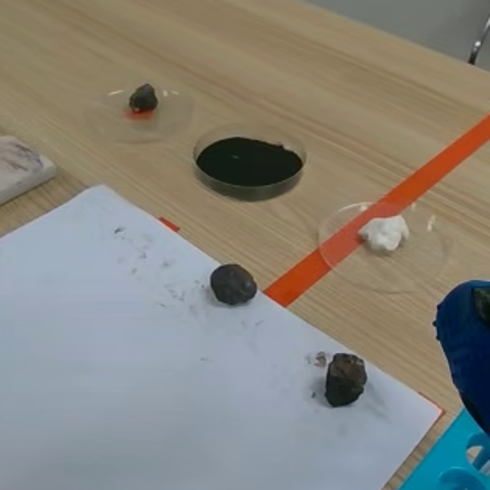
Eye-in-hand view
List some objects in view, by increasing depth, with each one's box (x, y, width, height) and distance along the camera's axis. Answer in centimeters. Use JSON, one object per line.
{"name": "dark rock", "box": [325, 353, 42, 55], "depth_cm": 33.1}
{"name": "dark rock", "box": [210, 264, 47, 41], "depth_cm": 38.0}
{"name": "clear petri dish", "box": [319, 202, 129, 92], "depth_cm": 42.2}
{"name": "white rock", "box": [359, 215, 50, 37], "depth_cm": 42.4}
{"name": "black powder dish", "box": [194, 124, 111, 77], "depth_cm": 49.2}
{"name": "dark rock", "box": [129, 84, 30, 30], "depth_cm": 52.9}
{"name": "clear petri dish", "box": [87, 75, 107, 68], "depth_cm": 54.0}

